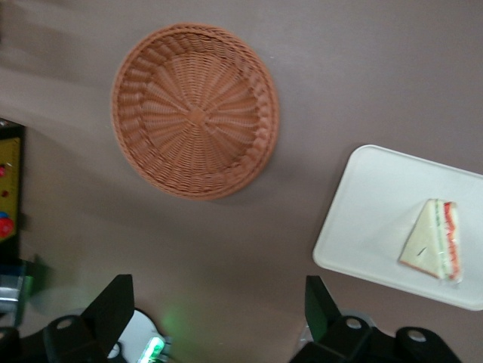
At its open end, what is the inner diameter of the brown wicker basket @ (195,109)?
274 mm
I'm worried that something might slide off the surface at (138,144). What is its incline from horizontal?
55 deg
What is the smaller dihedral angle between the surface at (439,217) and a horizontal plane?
1 deg
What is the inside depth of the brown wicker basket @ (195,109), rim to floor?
48 mm
